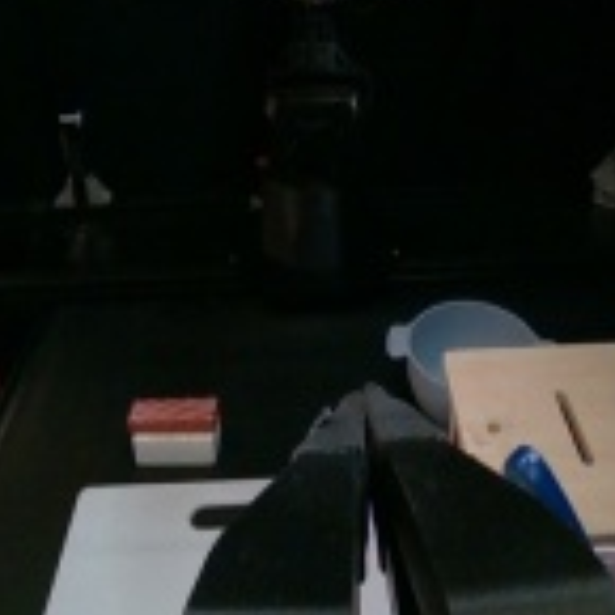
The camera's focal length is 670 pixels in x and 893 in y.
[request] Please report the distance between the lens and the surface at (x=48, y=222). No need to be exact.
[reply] 34 inches
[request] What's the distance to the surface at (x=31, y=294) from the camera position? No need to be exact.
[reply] 31 inches
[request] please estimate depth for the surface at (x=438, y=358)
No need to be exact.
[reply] 26 inches
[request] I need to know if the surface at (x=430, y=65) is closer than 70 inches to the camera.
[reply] Yep
